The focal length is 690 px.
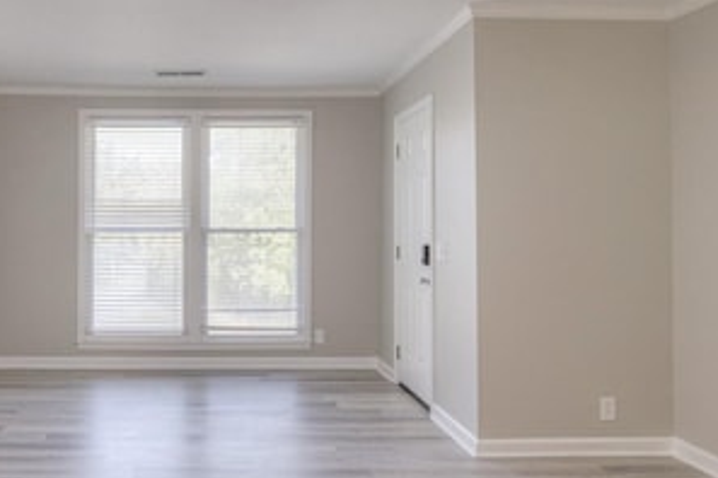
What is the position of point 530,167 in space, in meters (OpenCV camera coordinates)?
(0.90, -0.40, 4.13)

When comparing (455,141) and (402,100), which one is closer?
(455,141)

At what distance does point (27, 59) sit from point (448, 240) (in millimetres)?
3231

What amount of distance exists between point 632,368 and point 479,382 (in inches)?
33.6

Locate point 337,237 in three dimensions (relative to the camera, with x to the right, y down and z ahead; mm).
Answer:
(-242, -11, 6267)

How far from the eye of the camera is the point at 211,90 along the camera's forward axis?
5898mm

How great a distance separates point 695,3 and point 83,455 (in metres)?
4.09

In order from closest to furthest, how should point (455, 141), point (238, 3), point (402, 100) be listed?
point (238, 3)
point (455, 141)
point (402, 100)

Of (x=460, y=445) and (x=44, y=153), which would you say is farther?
(x=44, y=153)

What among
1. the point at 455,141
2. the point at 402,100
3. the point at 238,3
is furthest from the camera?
the point at 402,100

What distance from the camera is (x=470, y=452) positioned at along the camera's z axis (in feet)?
13.5

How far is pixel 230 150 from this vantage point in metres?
6.07

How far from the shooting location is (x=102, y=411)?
14.8 feet

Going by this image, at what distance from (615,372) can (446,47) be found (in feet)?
7.12

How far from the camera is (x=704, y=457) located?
4.08m

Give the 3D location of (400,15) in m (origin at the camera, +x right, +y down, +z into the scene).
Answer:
(0.20, -1.30, 4.15)

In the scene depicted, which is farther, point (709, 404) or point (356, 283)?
point (356, 283)

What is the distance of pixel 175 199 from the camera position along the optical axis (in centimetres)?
594

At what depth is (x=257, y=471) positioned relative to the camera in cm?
357

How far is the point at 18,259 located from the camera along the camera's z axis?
5.65m

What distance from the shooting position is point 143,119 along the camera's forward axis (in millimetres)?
5870

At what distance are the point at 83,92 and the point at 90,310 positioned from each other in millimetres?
1928

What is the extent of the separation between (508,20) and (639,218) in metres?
1.32
